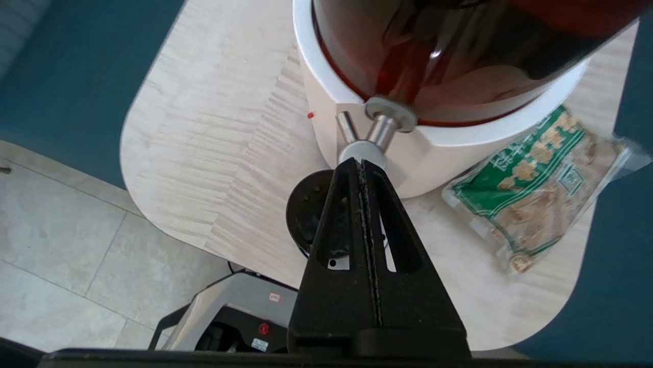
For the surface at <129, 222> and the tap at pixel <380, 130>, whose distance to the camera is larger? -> surface at <129, 222>
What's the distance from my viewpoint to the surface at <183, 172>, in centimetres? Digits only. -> 45.2
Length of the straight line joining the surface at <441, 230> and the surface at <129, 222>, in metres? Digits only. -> 1.283
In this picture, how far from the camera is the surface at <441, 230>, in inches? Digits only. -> 16.8
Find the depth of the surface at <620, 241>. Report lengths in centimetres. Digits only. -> 67.7
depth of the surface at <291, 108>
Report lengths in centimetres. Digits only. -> 46.1
